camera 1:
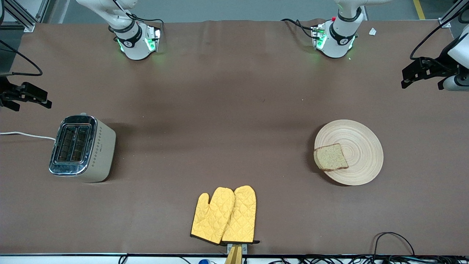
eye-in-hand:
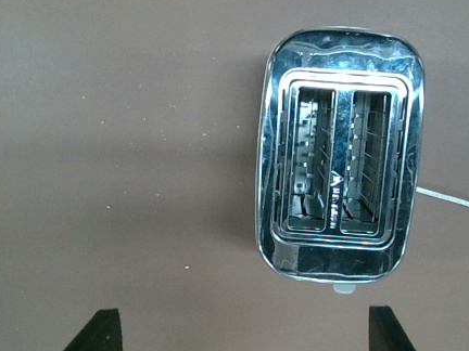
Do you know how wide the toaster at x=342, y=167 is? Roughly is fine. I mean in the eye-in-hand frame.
Roughly 6 inches.
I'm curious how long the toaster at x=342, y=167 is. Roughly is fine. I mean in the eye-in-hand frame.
Roughly 10 inches.
